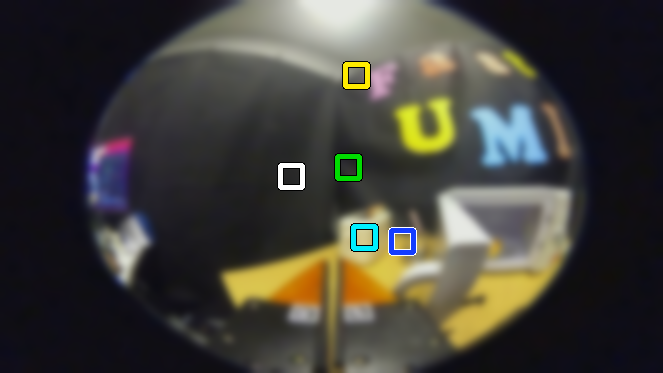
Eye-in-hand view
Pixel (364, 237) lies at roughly 0.457 m from the camera.
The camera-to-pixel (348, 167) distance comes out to 0.994 m.
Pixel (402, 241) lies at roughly 0.664 m from the camera.
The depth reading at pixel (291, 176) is 0.880 m.
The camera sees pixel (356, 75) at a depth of 0.955 m.
